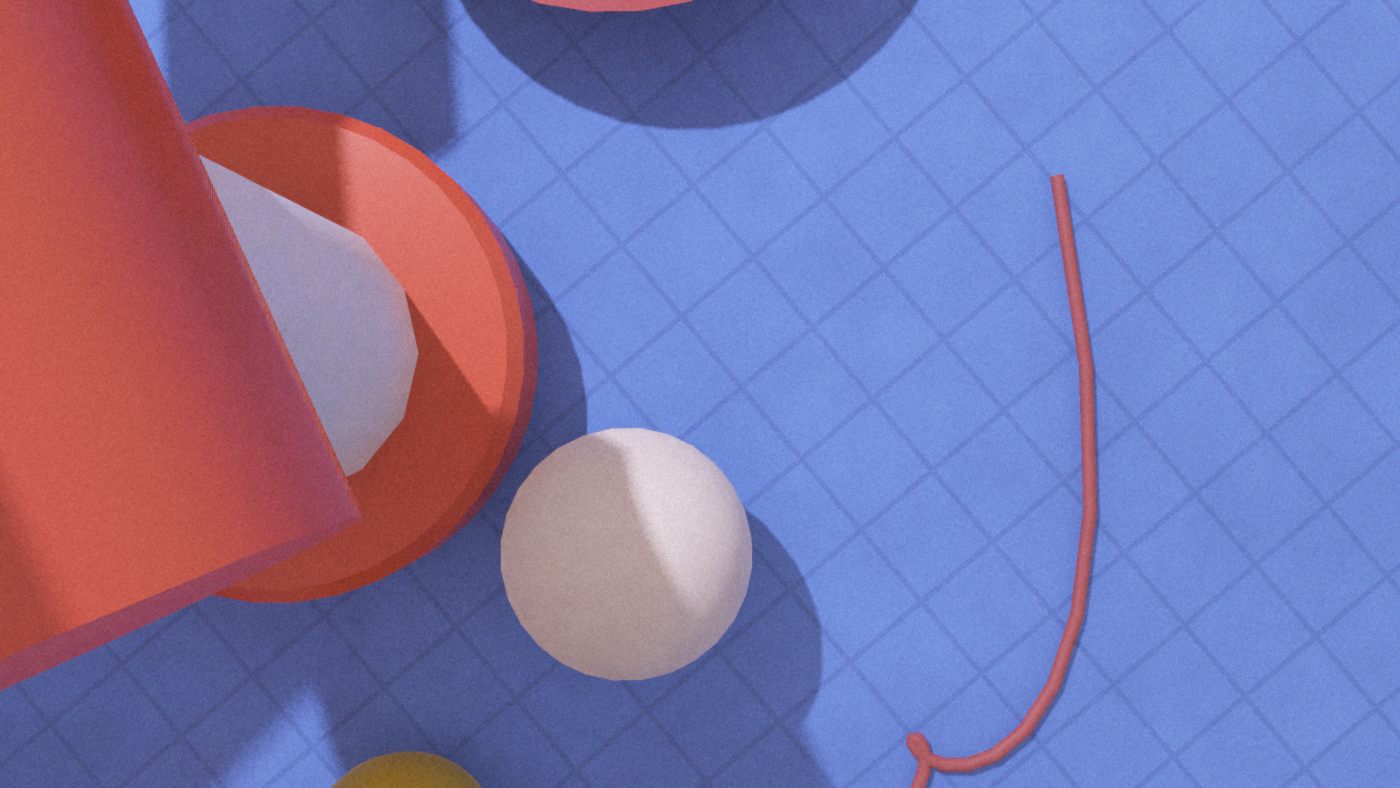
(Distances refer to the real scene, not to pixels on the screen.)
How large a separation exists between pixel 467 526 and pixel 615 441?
0.072m

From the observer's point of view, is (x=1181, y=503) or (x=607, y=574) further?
(x=1181, y=503)

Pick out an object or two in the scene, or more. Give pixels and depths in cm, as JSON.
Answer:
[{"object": "ball", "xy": [626, 554], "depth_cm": 28.4}]

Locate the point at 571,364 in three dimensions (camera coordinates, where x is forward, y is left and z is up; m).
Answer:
(0.351, 0.038, 0.009)

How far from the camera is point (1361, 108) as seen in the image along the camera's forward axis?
13.83 inches

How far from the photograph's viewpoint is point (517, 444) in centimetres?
34.0

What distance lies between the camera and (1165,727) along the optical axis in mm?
349

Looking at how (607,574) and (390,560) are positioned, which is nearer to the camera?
(607,574)

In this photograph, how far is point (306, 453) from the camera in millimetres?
150

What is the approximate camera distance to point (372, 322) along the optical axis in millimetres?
276

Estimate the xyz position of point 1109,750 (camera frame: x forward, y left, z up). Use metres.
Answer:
(0.349, -0.120, -0.105)

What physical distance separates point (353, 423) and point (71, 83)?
0.142 metres

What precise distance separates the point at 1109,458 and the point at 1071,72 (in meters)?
0.115

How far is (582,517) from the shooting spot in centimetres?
28.7

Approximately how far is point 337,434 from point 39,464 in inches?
5.90

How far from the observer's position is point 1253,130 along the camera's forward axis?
0.351 meters

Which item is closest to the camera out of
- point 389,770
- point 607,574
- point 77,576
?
point 77,576

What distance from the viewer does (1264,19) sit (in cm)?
35.2
